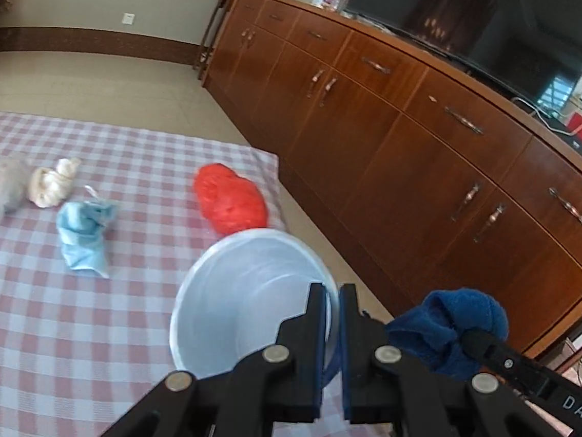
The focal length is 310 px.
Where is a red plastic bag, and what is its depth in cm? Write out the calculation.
Location: (230, 197)
Edges: (198, 208), (259, 188)
Span in pixels = sqrt((259 - 198)^2 + (208 - 188)^2) = 64 px
True span ≈ 6.2 cm
Distance = focal length * true span / span in pixels = 310 * 6.2 / 64 = 30.0 cm
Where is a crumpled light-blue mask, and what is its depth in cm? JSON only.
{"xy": [84, 230], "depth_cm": 19.1}
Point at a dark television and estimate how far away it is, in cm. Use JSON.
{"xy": [484, 12], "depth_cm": 96.3}
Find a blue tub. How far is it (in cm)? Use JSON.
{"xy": [242, 299], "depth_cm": 14.1}
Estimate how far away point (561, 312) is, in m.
0.636
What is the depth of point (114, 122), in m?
1.176
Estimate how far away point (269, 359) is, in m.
0.074
